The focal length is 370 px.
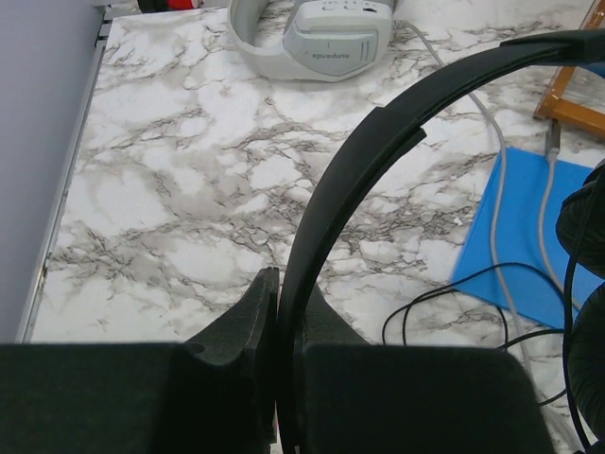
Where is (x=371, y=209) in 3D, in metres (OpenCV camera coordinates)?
(0.069, -0.023, 0.388)

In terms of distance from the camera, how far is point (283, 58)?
0.397m

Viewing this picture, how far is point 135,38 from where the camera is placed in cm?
51.5

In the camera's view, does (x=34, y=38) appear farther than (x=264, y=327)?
Yes

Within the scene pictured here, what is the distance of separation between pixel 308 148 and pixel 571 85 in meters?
0.283

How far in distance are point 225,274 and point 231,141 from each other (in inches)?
6.29

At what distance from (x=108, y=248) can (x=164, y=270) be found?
81 mm

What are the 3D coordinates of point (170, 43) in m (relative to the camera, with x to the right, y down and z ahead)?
(-0.185, -0.258, 0.502)

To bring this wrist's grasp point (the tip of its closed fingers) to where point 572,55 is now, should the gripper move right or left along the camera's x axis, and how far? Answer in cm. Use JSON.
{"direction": "right", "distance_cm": 6.9}

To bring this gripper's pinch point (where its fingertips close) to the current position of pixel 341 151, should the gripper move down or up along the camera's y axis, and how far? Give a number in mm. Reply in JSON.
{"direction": "up", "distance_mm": 39}

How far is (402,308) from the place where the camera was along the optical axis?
34.9 cm

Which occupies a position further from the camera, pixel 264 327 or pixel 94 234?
pixel 94 234

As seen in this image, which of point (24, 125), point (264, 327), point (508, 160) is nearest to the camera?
point (264, 327)

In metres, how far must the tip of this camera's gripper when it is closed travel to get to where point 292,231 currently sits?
0.248

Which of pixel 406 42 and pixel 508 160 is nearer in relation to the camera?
pixel 508 160

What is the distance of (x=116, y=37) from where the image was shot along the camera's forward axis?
522 millimetres

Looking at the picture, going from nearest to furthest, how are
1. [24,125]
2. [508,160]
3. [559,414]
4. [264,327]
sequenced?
[264,327] < [559,414] < [508,160] < [24,125]

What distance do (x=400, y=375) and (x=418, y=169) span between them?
385 millimetres

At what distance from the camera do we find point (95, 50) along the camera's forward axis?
56.4cm

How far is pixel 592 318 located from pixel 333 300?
0.253 meters

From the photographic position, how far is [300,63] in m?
0.397

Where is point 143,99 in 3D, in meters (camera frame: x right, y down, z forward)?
(-0.213, -0.173, 0.482)

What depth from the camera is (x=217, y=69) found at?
47.5 cm

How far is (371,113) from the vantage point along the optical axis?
9.3 centimetres

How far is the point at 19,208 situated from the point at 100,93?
0.182m

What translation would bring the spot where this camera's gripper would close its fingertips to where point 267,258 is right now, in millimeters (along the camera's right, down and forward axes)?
(-33, 10, 244)

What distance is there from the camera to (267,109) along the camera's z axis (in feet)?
1.459
